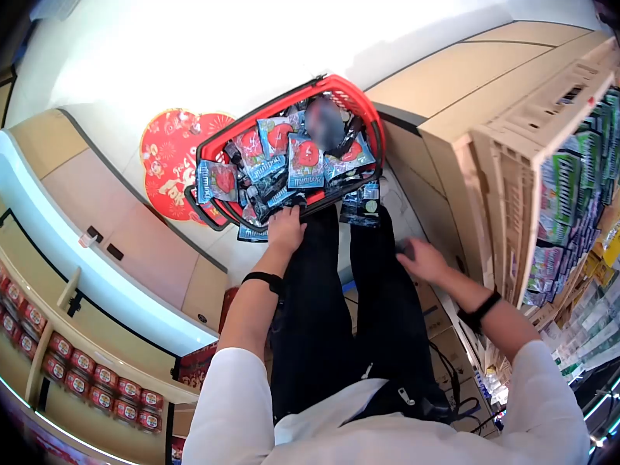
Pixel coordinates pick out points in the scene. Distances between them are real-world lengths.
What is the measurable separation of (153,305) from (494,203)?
40.07 inches

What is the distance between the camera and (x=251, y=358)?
0.27 m

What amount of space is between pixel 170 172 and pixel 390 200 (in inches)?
38.71

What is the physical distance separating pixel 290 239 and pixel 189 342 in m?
0.72

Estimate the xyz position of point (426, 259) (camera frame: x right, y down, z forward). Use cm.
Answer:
(23.8, 5.6, 44.6)

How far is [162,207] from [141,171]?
207 mm

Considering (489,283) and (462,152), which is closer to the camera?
(462,152)

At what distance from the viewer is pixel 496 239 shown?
1.152 feet

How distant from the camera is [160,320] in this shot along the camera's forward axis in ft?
2.44

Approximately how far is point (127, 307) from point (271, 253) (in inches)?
27.18

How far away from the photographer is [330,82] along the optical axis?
1.562 ft

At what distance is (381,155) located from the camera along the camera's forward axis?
573 mm

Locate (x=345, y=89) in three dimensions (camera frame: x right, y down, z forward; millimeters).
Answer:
(81, -342, 489)

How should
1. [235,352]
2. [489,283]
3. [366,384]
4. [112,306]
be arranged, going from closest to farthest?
[235,352] < [366,384] < [489,283] < [112,306]

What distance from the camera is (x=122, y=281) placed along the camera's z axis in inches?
25.41

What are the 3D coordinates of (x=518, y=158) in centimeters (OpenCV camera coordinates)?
(22.2, -8.0, 17.2)

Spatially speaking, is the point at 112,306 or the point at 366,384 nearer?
the point at 366,384

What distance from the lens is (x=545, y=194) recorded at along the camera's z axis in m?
0.20

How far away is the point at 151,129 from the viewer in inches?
29.18

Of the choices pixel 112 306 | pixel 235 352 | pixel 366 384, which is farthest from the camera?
pixel 112 306

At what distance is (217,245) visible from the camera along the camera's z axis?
3.788 feet

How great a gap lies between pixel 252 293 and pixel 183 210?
80.6cm

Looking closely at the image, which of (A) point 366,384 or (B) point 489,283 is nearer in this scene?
(A) point 366,384
